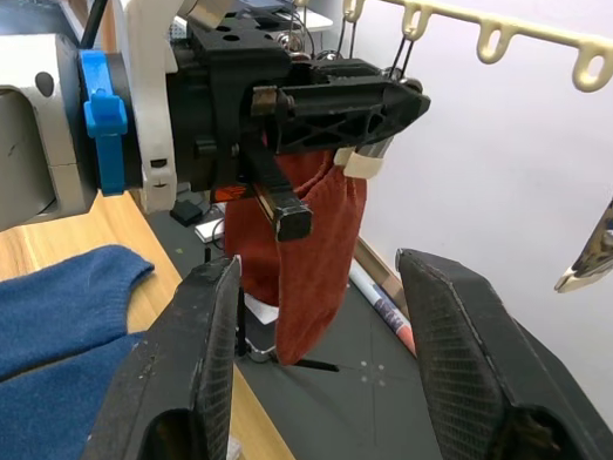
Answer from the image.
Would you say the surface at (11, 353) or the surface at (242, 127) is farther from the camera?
The surface at (11, 353)
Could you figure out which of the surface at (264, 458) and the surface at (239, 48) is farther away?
The surface at (264, 458)
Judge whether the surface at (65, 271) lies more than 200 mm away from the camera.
Yes
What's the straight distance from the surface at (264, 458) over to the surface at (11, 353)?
187 mm
